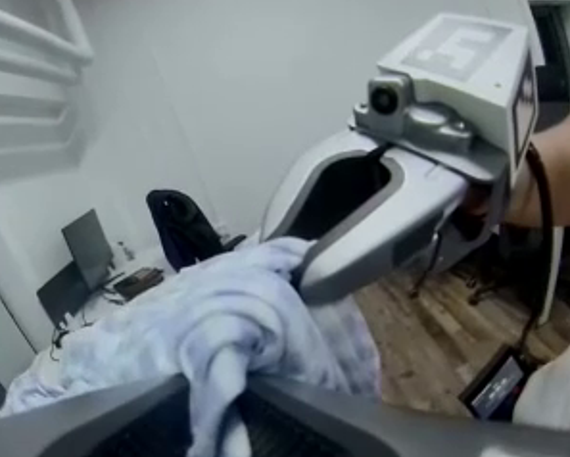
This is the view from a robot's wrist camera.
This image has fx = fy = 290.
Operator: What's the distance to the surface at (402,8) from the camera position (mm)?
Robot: 1893 mm
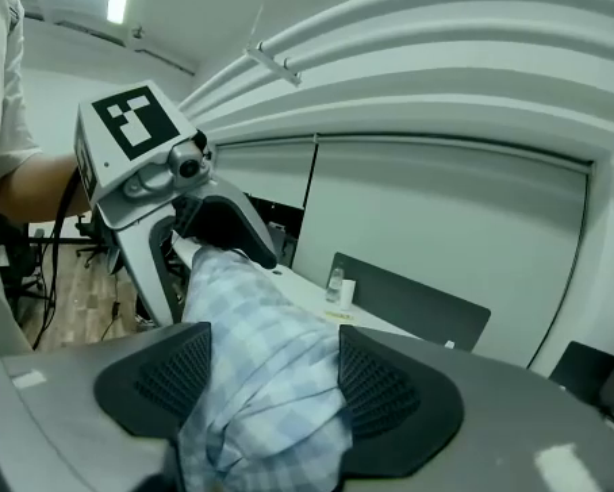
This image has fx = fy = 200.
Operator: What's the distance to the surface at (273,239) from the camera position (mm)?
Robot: 1437 mm
